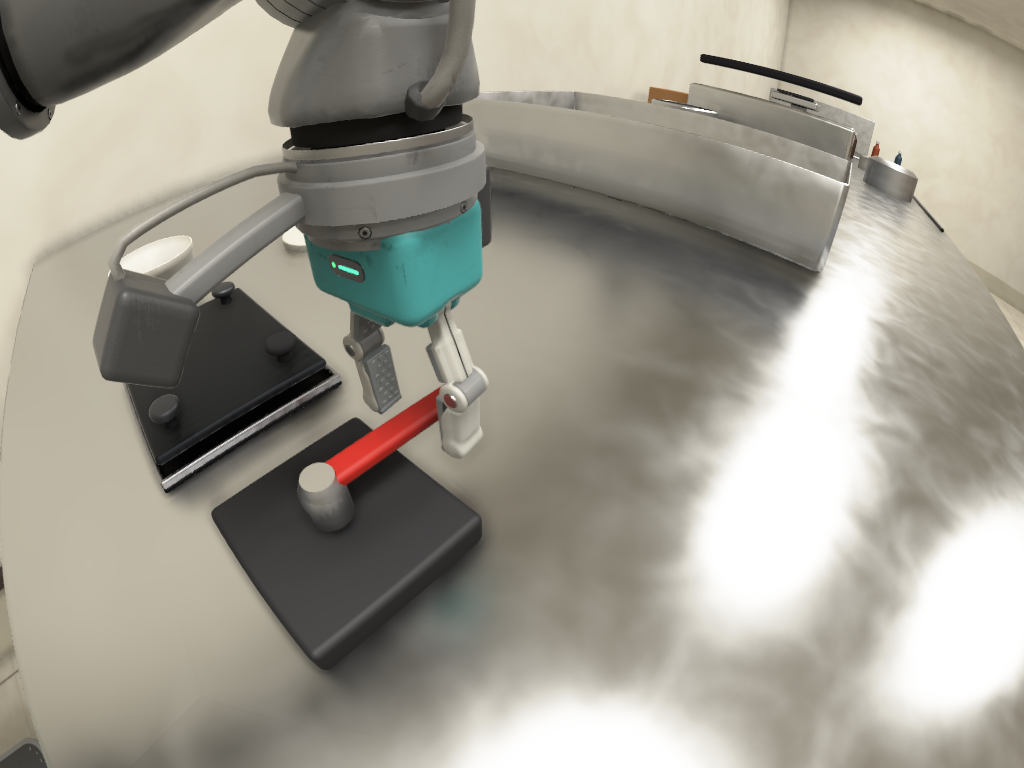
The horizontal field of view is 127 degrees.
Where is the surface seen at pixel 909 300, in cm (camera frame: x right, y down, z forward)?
(58.4, -12.3, 49.1)

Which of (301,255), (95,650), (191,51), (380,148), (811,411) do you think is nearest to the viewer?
(380,148)

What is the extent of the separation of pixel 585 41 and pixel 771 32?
150.51 inches

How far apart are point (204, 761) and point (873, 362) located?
56.4 centimetres

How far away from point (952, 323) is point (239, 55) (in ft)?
4.650

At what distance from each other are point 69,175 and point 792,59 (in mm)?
6509

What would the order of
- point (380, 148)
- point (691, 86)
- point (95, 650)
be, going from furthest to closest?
point (691, 86) > point (95, 650) > point (380, 148)

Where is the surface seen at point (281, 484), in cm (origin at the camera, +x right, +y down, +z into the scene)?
(-11.5, 5.0, 20.6)

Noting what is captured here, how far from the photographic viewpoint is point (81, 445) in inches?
9.10

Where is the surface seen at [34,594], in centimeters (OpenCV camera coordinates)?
(-27.6, 12.2, 14.1)

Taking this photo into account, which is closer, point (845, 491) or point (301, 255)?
point (845, 491)

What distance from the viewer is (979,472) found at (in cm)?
24.0

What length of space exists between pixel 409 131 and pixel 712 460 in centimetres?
23.9

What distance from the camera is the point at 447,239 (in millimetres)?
138

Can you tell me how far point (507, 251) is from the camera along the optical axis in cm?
47.6

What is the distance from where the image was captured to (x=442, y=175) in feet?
0.384

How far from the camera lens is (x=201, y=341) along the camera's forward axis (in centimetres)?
29.6

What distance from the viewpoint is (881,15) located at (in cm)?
280.4

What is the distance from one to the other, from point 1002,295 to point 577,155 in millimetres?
6567

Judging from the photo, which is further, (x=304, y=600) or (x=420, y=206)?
(x=304, y=600)

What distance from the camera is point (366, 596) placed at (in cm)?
16.7

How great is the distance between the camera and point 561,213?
587 mm

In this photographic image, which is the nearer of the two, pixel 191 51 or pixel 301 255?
pixel 301 255
